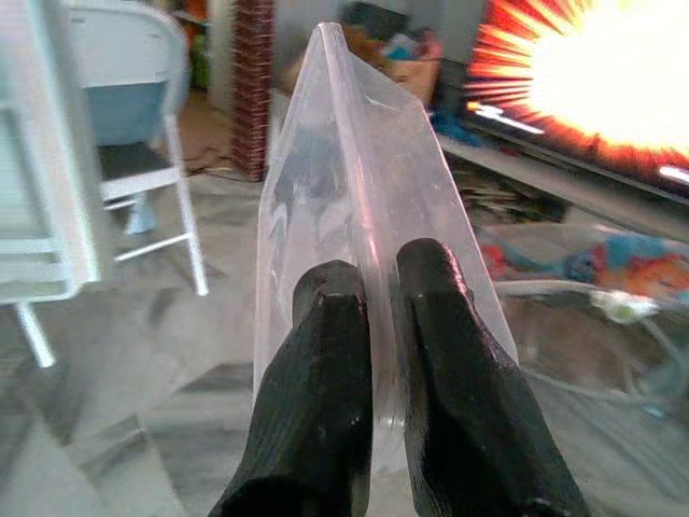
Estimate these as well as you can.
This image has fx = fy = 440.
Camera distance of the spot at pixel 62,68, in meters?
0.629
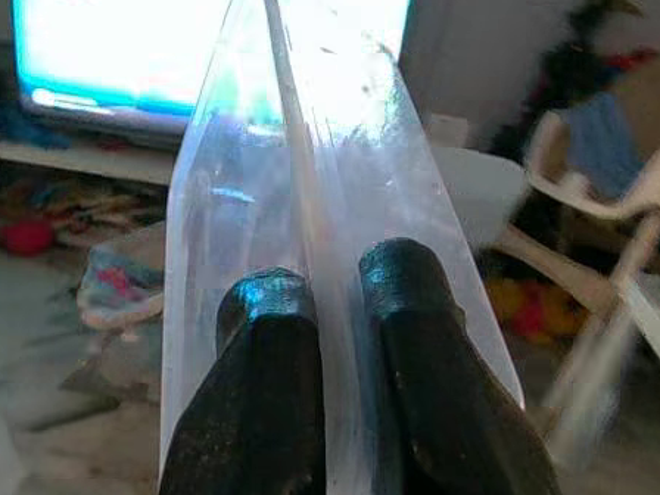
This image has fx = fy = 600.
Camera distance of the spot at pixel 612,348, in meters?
1.164
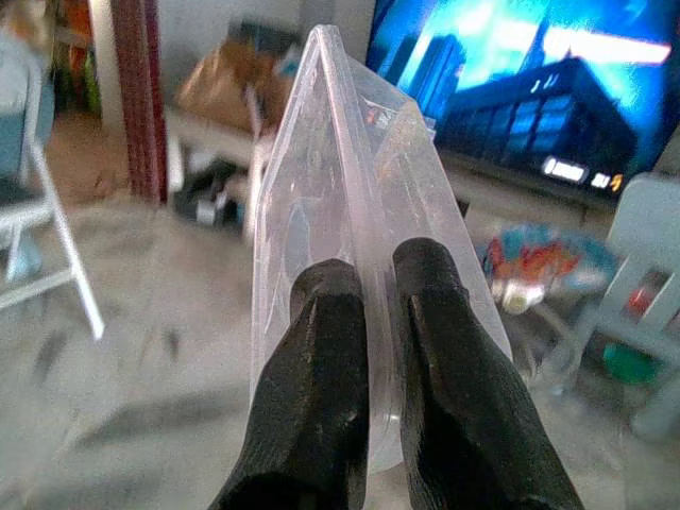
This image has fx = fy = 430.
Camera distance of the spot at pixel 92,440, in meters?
0.870
